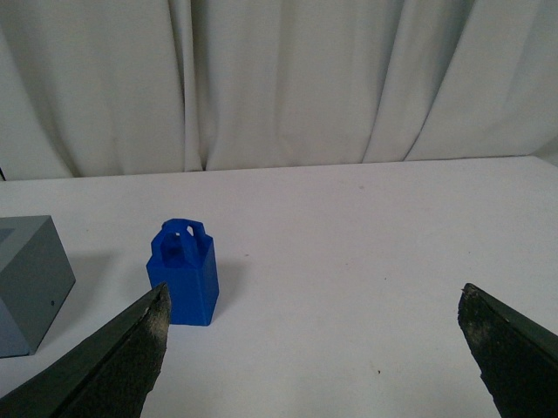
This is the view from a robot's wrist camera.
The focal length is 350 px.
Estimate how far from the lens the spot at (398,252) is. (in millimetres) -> ~420 millimetres.
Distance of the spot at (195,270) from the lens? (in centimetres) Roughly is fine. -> ~28 centimetres.
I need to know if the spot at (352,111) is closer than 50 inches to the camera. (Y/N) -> Y.
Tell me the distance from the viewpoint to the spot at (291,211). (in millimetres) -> ~498 millimetres.
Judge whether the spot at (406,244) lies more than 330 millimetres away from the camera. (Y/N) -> Y.
